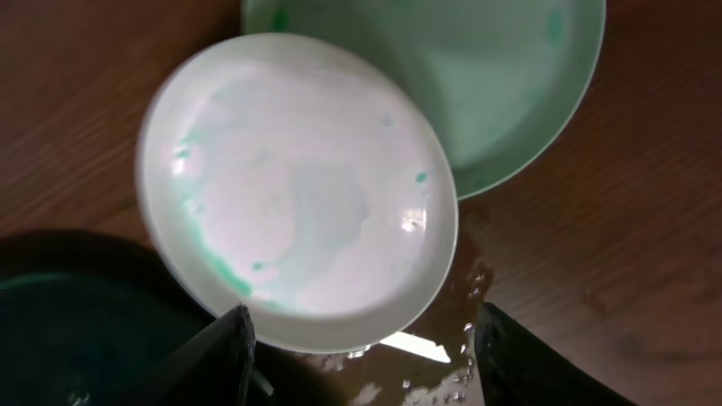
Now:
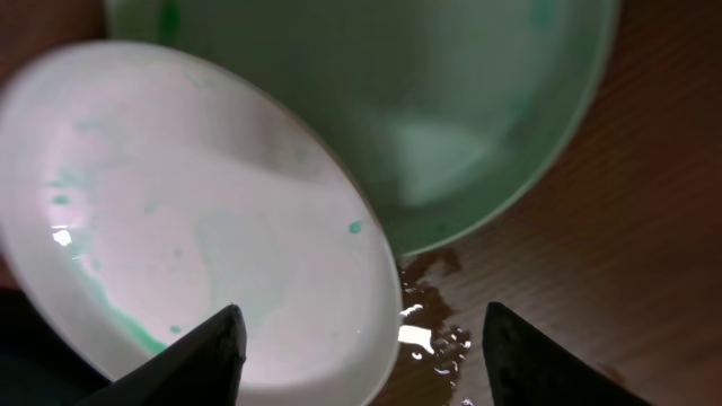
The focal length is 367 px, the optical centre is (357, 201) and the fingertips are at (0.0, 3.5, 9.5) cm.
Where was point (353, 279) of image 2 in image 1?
[411, 221]
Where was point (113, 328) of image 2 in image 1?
[203, 265]
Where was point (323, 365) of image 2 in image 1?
[378, 293]
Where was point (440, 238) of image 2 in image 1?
[478, 191]
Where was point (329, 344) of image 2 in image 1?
[387, 275]
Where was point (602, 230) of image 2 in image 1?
[590, 190]
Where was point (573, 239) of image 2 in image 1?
[570, 196]
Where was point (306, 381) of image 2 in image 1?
[363, 308]
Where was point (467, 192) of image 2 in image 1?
[497, 157]
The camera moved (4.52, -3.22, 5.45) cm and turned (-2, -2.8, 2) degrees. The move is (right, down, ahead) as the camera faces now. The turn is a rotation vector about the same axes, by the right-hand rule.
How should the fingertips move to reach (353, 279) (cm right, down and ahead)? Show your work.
Same point in image 1: (411, 221)
Lens distortion: small
Corrected for the turn = (411, 221) rotated by (2, 2.8, -2) degrees = (430, 206)
Disparity in x = 430 − 353 = 77 px
Pixels from centre = 430 − 357 = 73 px
Depth = (focal length × move right − pixels from centre × move ahead) ÷ disparity = (367 × 4.52 − 73 × 5.45) ÷ 77 = (1658.84 − 397.85) ÷ 77 = 1260.99 ÷ 77 = 16.4 cm
Right of the camera = (x − centre x) × depth ÷ focal length = (353 − 357) × 16.4 ÷ 367 = -0.2 cm
Down from the camera = (y − centre y) × depth ÷ focal length = (279 − 201) × 16.4 ÷ 367 = 3.5 cm
Offset = (right, down, depth) − fingertips = (-0.2, 3.5, 16.4) − (0.0, 3.5, 9.5) = (-0.2, 0.0, 6.9) cm
If I closed now, would that point be between the fingertips? no
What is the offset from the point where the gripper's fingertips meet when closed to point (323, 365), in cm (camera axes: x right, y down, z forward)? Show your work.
Same point in image 1: (378, 293)
Lens distortion: small
Corrected for the turn = (378, 293) rotated by (2, 2.8, -2) degrees = (399, 279)
Disparity in y = 279 − 365 = -86 px
Pixels from centre = 279 − 201 = 78 px
Depth = (focal length × move down − pixels from centre × move ahead) ÷ disparity = (367 × (-3.22) − 78 × 5.45) ÷ (-86) = (-1181.74 − 425.1) ÷ (-86) = -1606.84 ÷ (-86) = 18.7 cm
Right of the camera = (x − centre x) × depth ÷ focal length = (323 − 357) × 18.7 ÷ 367 = -1.7 cm
Down from the camera = (y − centre y) × depth ÷ focal length = (365 − 201) × 18.7 ÷ 367 = 8.4 cm
Offset = (right, down, depth) − fingertips = (-1.7, 8.4, 18.7) − (0.0, 3.5, 9.5) = (-1.7, 4.9, 9.2) cm
If I closed now, would that point be between the fingertips? no
